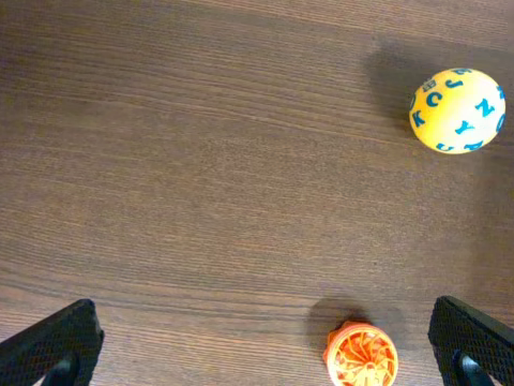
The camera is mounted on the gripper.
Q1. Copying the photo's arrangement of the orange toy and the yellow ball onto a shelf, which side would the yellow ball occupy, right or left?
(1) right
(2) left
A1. (1) right

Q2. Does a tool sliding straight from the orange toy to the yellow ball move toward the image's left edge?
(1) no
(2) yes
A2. (1) no

